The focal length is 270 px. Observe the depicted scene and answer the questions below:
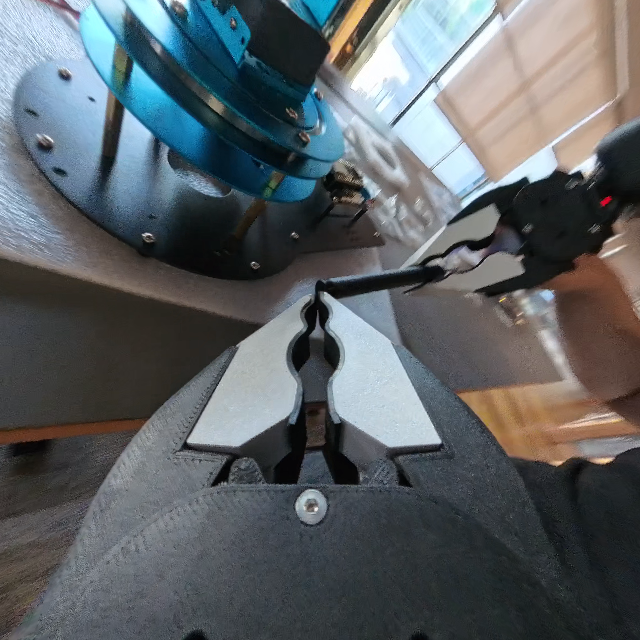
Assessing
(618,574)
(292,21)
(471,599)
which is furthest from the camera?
(618,574)

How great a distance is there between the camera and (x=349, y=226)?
0.277 meters

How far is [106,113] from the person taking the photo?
0.388ft

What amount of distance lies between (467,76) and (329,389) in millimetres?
4660

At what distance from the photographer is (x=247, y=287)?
165 mm

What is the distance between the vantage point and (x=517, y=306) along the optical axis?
691 millimetres

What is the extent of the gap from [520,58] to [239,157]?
4.876 m

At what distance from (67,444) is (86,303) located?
1.047 meters

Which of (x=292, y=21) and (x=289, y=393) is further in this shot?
(x=292, y=21)

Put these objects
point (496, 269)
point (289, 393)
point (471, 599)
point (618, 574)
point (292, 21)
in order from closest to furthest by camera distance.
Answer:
point (471, 599)
point (289, 393)
point (292, 21)
point (618, 574)
point (496, 269)

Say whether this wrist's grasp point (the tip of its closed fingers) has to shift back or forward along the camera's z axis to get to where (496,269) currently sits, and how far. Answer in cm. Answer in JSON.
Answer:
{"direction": "forward", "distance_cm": 8.5}

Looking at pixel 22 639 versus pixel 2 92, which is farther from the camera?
pixel 2 92

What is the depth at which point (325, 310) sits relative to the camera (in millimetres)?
120

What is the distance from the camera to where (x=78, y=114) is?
0.439 ft

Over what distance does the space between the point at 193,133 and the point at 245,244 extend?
63 mm

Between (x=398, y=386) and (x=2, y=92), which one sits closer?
(x=398, y=386)

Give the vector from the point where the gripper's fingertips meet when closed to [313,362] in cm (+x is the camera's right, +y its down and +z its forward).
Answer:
(-0.4, 4.3, 2.6)

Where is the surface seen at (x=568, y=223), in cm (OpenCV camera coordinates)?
(19.9, -7.7, 21.5)

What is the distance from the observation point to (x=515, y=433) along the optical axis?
3.038 meters

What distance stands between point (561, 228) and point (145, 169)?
0.978 feet

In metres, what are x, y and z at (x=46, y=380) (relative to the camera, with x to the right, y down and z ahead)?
(-0.096, 0.021, 0.094)

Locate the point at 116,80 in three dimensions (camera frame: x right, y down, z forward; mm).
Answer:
(-78, -92, 103)

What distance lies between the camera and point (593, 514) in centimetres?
19.1

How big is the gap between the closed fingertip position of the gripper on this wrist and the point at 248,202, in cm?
9.1

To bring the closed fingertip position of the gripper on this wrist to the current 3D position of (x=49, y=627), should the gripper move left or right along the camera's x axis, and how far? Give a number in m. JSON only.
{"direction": "left", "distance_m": 0.040}

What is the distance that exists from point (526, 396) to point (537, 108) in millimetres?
4061

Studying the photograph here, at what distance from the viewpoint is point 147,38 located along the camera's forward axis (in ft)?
0.323
